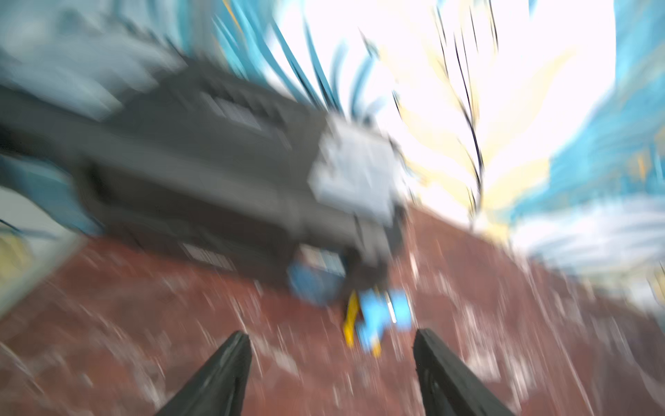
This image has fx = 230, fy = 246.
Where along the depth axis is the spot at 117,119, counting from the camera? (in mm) 192
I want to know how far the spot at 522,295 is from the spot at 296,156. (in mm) 522
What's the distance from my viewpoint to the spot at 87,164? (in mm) 187
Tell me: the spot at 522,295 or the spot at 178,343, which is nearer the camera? spot at 178,343
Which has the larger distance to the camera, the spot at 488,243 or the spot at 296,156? spot at 488,243
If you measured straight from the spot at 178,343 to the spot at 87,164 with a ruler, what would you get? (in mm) 196
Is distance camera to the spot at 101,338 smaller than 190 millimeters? no
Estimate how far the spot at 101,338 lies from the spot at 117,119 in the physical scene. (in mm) 219
